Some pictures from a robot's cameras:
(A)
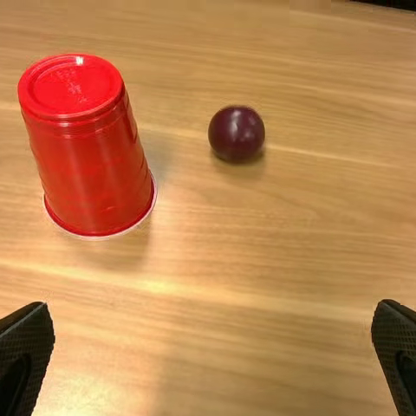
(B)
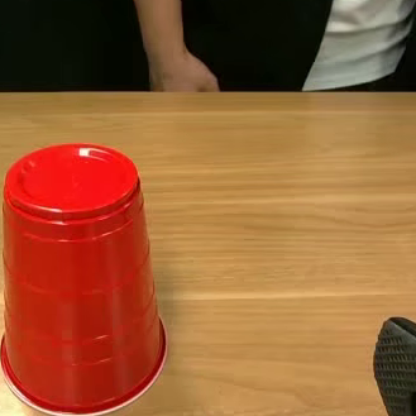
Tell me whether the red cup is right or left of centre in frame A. left
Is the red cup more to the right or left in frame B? left
